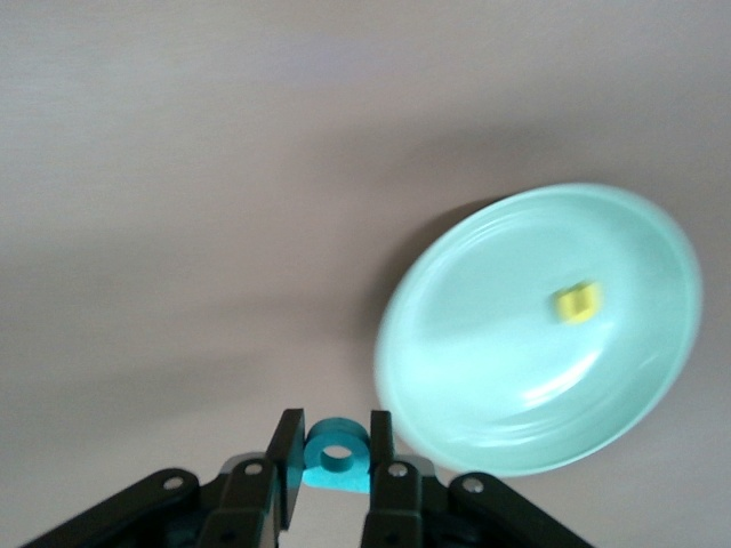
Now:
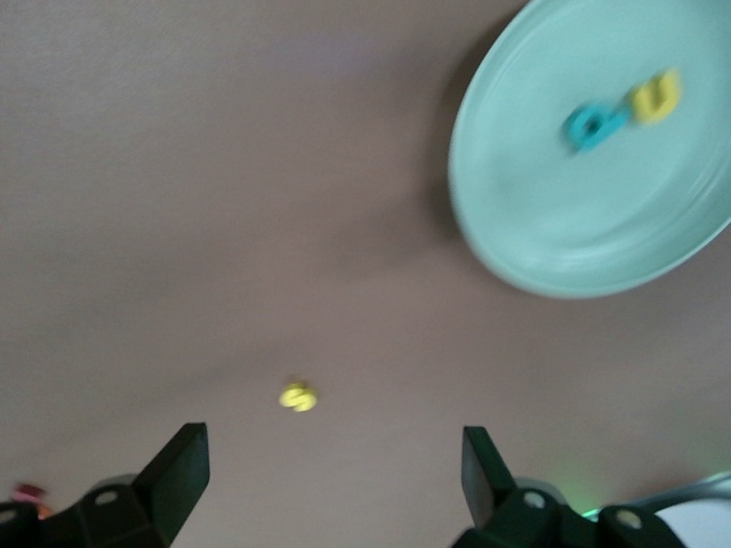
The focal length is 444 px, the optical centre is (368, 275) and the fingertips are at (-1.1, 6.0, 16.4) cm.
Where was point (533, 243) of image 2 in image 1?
[455, 413]
